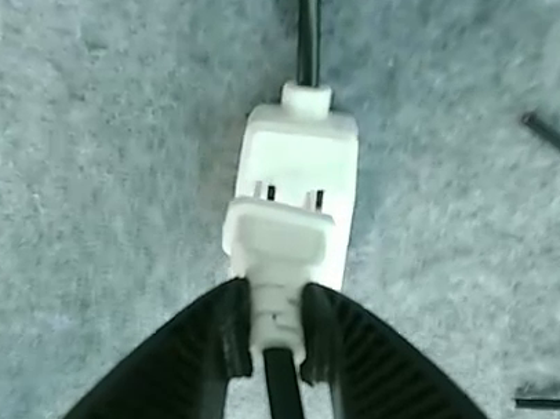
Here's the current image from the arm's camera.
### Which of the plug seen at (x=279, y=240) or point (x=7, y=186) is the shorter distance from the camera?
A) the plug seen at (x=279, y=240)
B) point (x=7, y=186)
A)

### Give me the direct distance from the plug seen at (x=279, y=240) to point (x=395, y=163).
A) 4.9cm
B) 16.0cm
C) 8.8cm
A)

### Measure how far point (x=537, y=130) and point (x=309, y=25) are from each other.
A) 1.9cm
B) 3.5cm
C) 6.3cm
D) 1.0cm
C)

